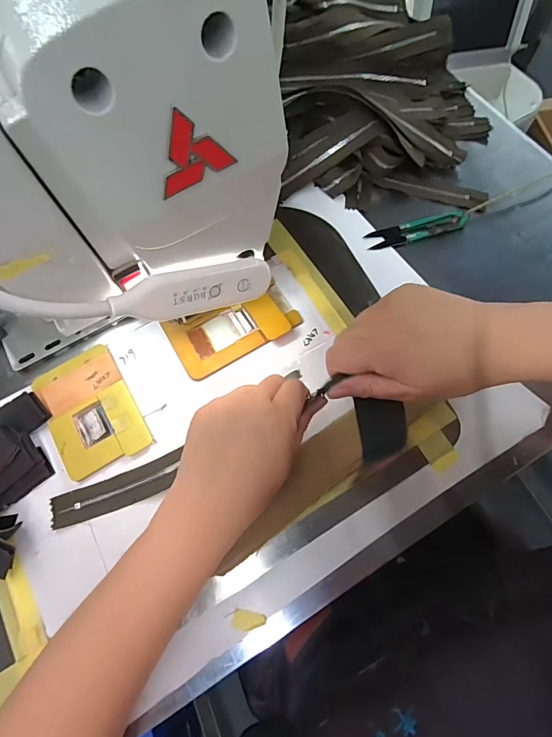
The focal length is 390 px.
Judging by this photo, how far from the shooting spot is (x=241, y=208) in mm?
223

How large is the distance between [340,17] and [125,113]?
0.36 meters

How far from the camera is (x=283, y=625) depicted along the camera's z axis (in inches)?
11.32

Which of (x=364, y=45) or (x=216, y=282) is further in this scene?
(x=364, y=45)

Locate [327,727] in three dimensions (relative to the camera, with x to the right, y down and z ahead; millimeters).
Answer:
(31, 216, 237)

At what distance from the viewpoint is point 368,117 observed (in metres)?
0.40

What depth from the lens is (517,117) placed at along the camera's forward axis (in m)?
0.63

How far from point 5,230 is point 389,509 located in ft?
1.01

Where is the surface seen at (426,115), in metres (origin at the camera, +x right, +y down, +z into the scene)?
(0.168, -0.284, 0.440)

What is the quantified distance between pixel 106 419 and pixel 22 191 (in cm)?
21.4

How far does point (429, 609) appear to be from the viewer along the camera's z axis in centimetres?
30.1

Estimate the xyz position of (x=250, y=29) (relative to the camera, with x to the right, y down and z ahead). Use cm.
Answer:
(-1.0, -12.8, 14.9)

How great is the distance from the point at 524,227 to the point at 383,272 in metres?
0.15

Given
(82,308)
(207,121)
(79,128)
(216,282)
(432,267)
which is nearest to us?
(79,128)

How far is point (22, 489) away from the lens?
12.47 inches

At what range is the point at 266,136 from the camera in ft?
0.60

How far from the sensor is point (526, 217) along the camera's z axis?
0.40m

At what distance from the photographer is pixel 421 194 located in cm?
42.2

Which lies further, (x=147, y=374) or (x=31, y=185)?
(x=147, y=374)

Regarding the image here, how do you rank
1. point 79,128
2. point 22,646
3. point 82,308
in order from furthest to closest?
1. point 22,646
2. point 82,308
3. point 79,128

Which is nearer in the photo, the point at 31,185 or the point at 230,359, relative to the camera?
the point at 31,185

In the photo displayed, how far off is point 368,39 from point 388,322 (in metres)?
0.35

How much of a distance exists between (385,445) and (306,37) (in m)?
0.39
